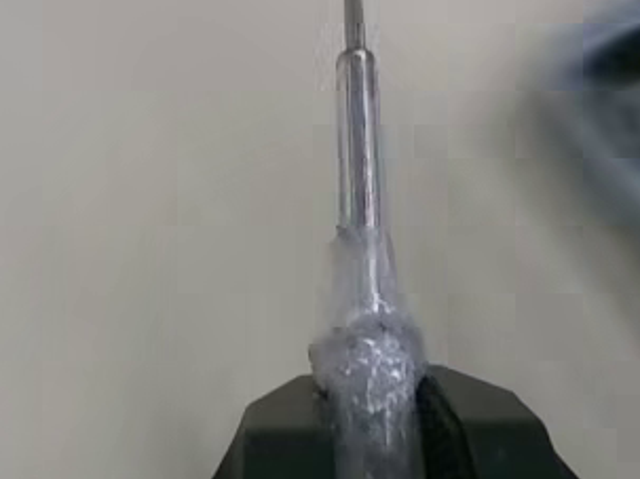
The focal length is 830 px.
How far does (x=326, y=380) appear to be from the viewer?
92 millimetres

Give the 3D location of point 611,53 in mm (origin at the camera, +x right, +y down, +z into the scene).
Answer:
(67, -42, 195)

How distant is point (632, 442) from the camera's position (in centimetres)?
16.9

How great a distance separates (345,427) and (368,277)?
0.018 meters

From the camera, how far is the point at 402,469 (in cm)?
8.6

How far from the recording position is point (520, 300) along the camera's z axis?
0.183m

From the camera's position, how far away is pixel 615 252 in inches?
7.45

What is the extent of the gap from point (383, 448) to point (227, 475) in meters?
0.020

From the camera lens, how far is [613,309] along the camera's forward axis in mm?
183

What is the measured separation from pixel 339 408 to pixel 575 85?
12.7 cm

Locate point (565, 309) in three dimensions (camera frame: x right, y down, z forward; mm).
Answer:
(54, 16, 183)

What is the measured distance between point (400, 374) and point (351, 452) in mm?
10

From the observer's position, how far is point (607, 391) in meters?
0.174

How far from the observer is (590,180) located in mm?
195

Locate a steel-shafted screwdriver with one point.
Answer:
(353,138)
